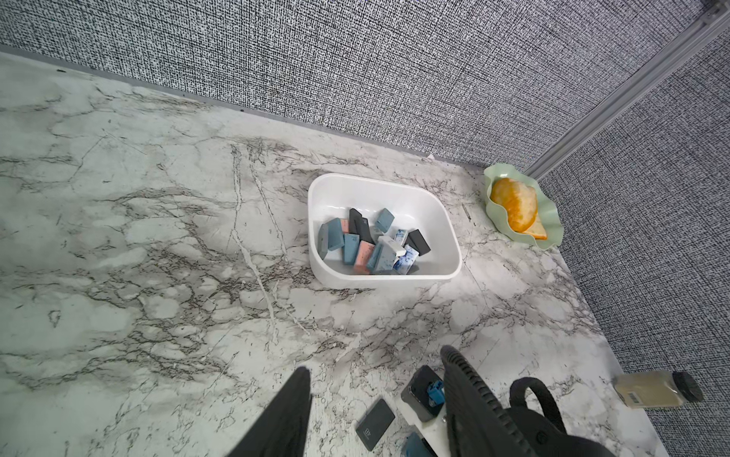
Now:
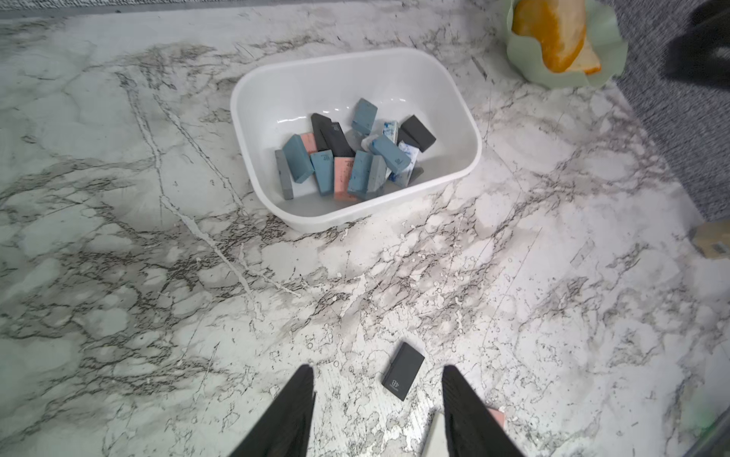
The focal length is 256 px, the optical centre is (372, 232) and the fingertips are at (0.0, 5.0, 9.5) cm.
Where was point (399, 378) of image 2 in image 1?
[371, 428]
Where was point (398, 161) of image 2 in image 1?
[403, 256]
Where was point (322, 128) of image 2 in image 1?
[357, 219]
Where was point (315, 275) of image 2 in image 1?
[324, 322]
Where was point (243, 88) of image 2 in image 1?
[320, 181]
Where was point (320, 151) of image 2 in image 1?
[351, 233]
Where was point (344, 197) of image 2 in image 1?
[361, 269]
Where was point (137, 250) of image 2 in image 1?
[203, 261]
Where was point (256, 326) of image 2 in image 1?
[270, 347]
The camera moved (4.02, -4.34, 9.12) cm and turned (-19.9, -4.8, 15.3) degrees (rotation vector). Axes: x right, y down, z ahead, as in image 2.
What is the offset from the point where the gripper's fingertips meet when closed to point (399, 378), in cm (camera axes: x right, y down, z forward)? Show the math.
In image 1: (371, 428)
Lens distortion: small
Without the rotation = (371, 428) rotated by (19.9, 4.8, -15.3) degrees = (424, 307)
Disparity in y = 307 - 378 = -71 px
Pixels from centre = 307 - 232 = 75 px
Depth = (focal length * move down - pixels from centre * move ahead) / disparity = (256 * (-4.34) - 75 * 9.12) / (-71) = (-1111.04 - 684) / (-71) = -1795.04 / (-71) = 25.3 cm
Right of the camera: about 2.6 cm
Down from the camera: about 13.5 cm
Offset = (right, down, depth) - fingertips = (2.6, 13.5, 25.3) - (0.0, 5.0, 9.5) = (2.6, 8.5, 15.8) cm
Would closing now pinch that exact spot? no
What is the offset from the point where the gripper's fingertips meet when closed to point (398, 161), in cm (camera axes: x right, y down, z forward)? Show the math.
In image 1: (403, 256)
Lens distortion: small
Without the rotation = (403, 256) rotated by (19.9, 4.8, -15.3) degrees = (420, 154)
Disparity in x = 420 - 398 = 22 px
Pixels from centre = 420 - 372 = 48 px
Depth = (focal length * move right - pixels from centre * move ahead) / disparity = (256 * 4.02 - 48 * 9.12) / 22 = (1029.12 - 437.76) / 22 = 591.36 / 22 = 26.9 cm
Right of the camera: about 2.7 cm
Down from the camera: about -7.0 cm
Offset = (right, down, depth) - fingertips = (2.7, -7.0, 26.9) - (0.0, 5.0, 9.5) = (2.7, -12.0, 17.4) cm
Would closing now pinch that exact spot? no
